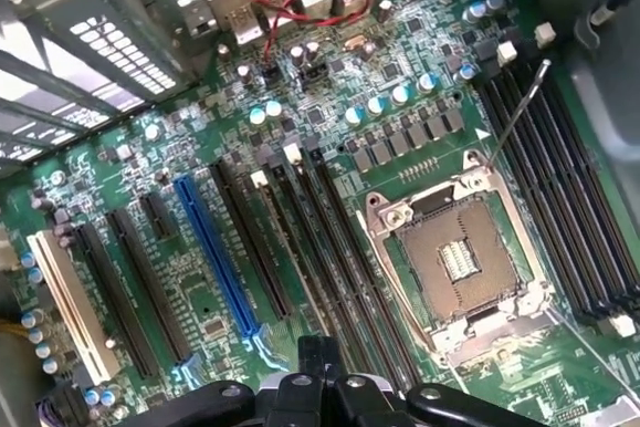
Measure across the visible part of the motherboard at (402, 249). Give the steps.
Real span ≈ 30.5 cm
Endpoints: (77, 384), (604, 167)
Span in the image = √((604 - 77)² + (384 - 167)²) = 570 px
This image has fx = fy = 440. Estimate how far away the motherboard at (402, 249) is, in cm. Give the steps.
Distance from the camera = focal length × real span / span in the image = 440 × 30.5 / 570 = 23.5 cm
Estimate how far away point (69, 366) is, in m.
0.24
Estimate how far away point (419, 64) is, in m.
0.23
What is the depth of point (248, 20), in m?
0.21
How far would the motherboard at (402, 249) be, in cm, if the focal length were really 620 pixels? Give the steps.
Distance from the camera = focal length × real span / span in the image = 620 × 30.5 / 570 = 33.2 cm
